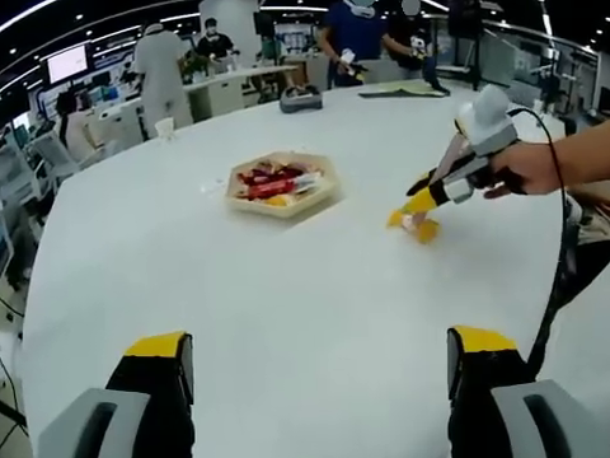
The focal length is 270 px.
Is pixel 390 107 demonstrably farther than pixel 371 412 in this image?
Yes

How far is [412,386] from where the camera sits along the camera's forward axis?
0.207 meters

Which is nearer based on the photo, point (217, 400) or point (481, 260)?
point (217, 400)

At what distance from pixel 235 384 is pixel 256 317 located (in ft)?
0.272

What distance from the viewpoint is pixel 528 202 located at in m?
0.404

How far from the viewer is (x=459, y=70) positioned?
1599 millimetres

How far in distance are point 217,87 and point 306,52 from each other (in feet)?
9.210

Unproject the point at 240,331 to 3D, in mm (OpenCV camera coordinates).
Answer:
(-70, 111, 272)

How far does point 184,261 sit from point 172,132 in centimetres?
64.0

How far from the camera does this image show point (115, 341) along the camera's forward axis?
0.251 m

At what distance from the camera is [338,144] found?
2.160 feet

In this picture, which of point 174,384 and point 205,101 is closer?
point 174,384

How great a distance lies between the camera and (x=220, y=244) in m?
0.387

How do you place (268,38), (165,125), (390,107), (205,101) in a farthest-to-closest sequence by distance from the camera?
(268,38) > (205,101) > (390,107) > (165,125)

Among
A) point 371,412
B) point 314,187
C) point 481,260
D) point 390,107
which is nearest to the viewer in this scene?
point 371,412

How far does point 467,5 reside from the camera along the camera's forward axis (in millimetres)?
1171

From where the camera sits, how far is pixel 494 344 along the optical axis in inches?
3.05

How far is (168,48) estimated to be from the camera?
5.297 feet

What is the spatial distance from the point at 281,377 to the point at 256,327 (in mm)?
65

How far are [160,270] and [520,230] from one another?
0.571m

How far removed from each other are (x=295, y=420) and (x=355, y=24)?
6.143 ft

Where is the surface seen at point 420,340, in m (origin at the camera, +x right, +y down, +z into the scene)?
(0.117, 0.117, 0.244)

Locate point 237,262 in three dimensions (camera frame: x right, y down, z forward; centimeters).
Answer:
(-9.2, 4.6, 35.6)
